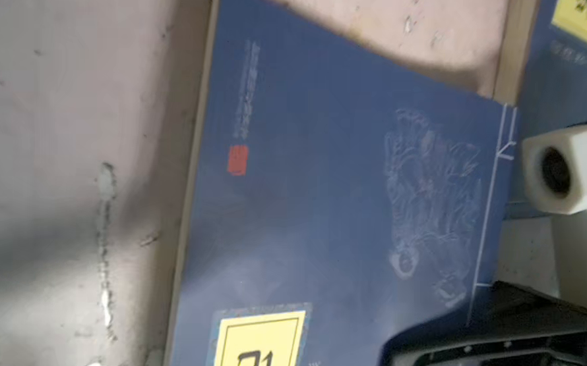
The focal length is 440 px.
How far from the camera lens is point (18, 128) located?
0.101m

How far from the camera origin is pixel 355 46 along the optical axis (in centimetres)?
13.4

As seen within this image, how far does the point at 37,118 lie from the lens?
10.2 cm

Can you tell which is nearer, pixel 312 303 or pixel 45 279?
pixel 45 279

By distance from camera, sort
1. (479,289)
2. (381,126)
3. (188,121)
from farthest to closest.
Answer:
(479,289), (381,126), (188,121)

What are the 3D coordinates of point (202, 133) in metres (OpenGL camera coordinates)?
(-0.022, 0.011, -0.115)

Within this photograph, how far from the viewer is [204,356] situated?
121 mm

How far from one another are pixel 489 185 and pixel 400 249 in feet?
0.162

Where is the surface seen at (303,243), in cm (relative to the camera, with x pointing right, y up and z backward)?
(0.3, -1.8, -13.4)

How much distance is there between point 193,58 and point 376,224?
2.91 inches

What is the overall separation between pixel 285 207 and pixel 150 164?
38mm

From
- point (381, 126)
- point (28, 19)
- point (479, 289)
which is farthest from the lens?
point (479, 289)

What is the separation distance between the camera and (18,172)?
10.2cm

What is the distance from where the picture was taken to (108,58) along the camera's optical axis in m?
0.109

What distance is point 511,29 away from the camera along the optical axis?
19.5 cm

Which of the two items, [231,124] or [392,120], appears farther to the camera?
[392,120]

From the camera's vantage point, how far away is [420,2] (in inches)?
6.46

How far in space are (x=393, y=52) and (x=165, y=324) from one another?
113mm

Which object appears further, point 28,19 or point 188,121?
point 188,121

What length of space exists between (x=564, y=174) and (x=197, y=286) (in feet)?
0.455

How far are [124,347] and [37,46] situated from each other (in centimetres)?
7.0

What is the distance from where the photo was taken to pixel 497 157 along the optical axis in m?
0.173

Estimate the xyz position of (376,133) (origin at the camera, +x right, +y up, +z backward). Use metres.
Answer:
(0.027, 0.014, -0.143)
